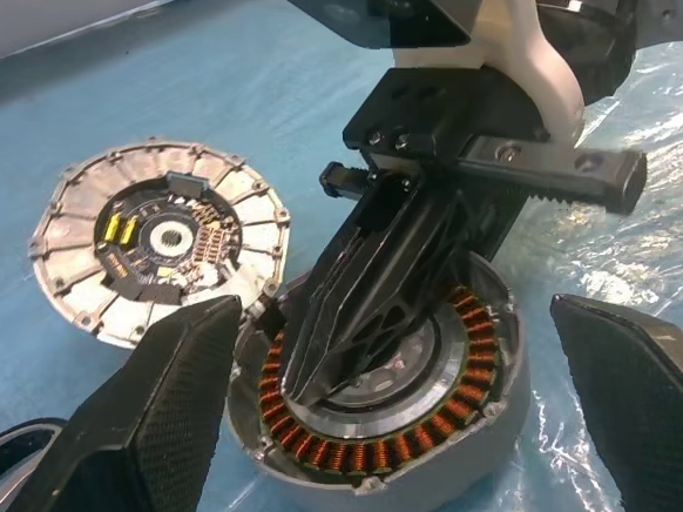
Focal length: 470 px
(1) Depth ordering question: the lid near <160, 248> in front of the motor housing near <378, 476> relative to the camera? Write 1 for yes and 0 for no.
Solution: 0
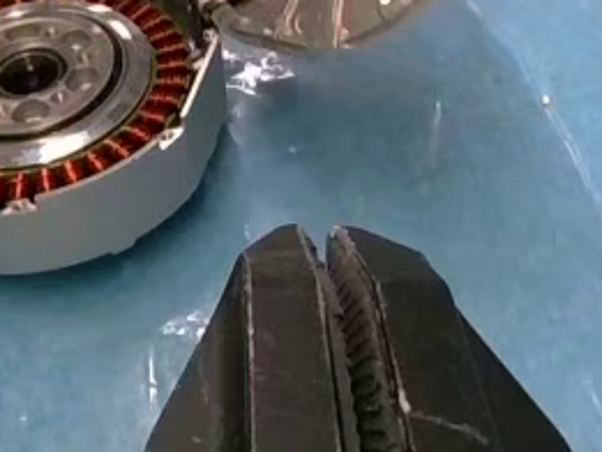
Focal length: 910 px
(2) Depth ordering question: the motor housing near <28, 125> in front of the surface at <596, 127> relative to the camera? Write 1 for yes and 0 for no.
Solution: 1
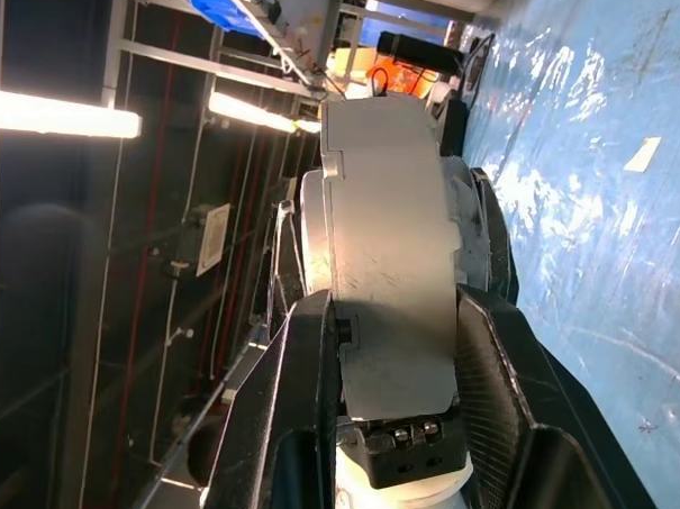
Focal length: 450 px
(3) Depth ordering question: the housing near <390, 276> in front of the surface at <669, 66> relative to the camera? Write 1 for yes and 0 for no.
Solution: 1
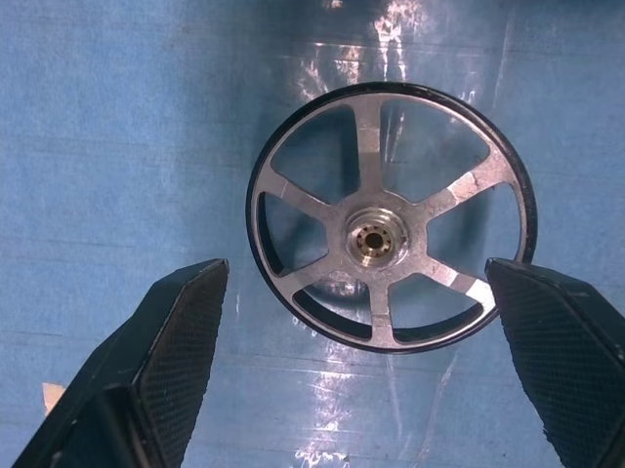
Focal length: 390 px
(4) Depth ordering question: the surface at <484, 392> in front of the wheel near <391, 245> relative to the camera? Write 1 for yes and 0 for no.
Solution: 0
